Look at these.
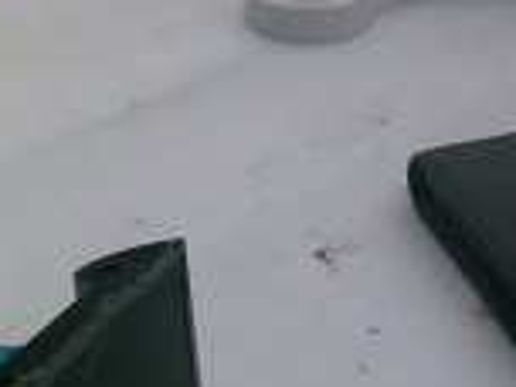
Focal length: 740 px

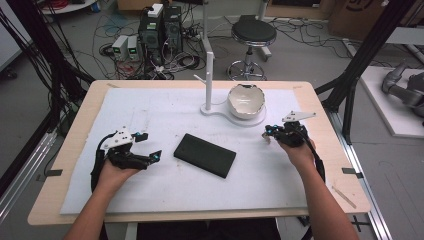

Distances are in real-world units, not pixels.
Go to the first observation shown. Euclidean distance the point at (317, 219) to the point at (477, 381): 8cm
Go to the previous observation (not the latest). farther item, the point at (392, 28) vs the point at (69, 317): The point at (392, 28)
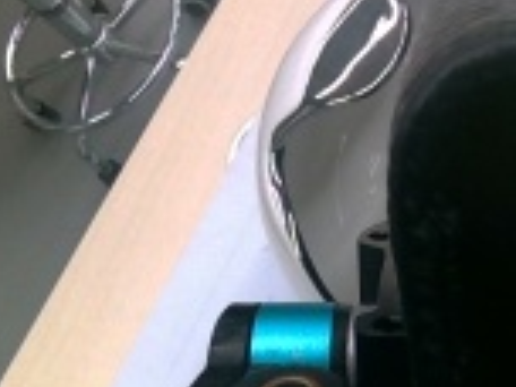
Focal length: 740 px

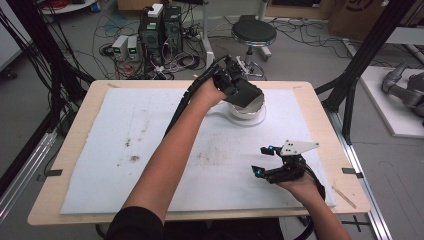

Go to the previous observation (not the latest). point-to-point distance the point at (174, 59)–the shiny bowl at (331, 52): 104cm
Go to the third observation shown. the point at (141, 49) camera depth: 126cm
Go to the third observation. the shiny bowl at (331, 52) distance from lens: 20cm
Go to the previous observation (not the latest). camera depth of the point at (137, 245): 39cm
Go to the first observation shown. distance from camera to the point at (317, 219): 23cm
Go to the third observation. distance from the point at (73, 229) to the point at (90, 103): 20cm
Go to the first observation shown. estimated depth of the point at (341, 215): 23cm
